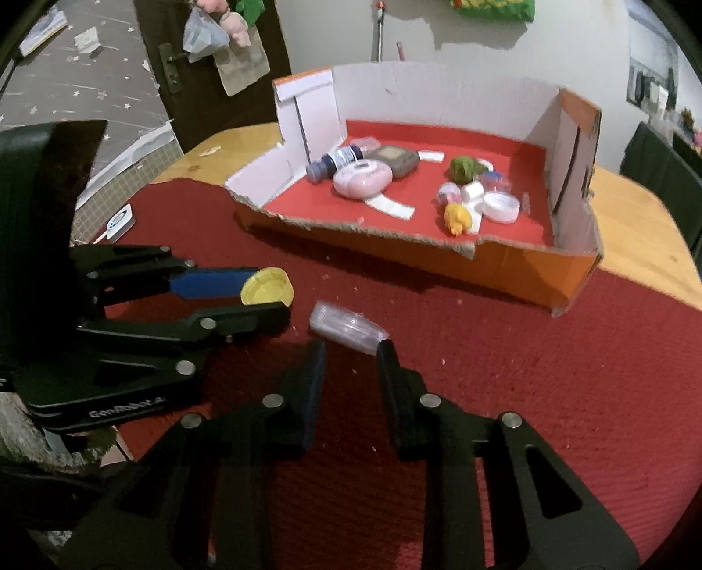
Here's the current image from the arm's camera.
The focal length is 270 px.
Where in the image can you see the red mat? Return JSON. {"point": [549, 395]}
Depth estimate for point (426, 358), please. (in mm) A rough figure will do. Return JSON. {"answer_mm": 138}
